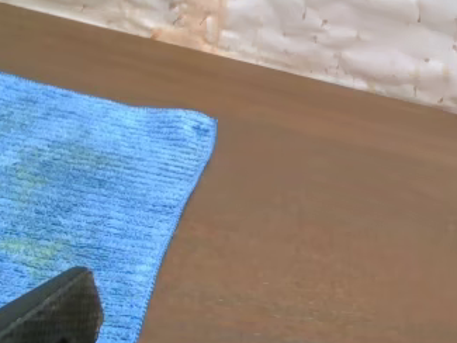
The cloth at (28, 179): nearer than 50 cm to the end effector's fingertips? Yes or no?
Yes.

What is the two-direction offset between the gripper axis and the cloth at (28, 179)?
21.4 cm left, 11.2 cm down.

